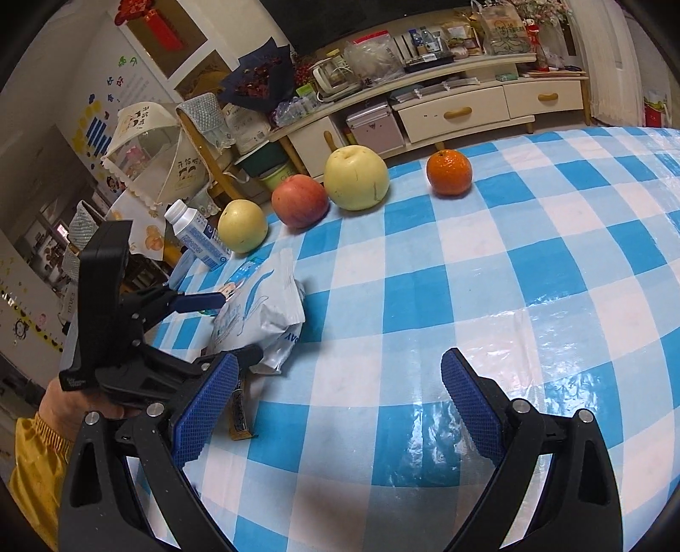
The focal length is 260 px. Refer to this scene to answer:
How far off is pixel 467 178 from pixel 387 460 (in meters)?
0.263

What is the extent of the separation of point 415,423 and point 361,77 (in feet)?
4.321

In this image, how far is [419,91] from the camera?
0.955m

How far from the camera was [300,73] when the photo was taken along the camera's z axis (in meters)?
1.062

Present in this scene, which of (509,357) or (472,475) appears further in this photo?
(509,357)

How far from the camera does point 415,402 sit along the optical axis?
154 mm

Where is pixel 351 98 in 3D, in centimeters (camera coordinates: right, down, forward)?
(4.3, -84.3, 99.4)

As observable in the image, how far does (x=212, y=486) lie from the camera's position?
0.544 feet

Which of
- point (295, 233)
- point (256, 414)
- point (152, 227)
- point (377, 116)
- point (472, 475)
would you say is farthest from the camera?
point (152, 227)

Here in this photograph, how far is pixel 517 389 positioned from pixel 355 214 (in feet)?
0.868

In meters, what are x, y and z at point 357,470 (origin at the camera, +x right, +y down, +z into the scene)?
(0.010, 0.125, 0.139)

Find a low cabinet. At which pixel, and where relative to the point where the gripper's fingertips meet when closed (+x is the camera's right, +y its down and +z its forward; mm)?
[467,110], offset (591, -840, 806)

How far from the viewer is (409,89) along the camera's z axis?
0.968 m

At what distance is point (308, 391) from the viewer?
0.196m

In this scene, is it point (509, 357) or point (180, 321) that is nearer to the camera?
point (509, 357)

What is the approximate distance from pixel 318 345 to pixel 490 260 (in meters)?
0.164

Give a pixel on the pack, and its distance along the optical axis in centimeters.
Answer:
(259,310), 19.0 centimeters

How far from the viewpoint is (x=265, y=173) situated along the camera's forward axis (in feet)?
4.724

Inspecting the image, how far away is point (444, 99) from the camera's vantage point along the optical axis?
3.028 feet
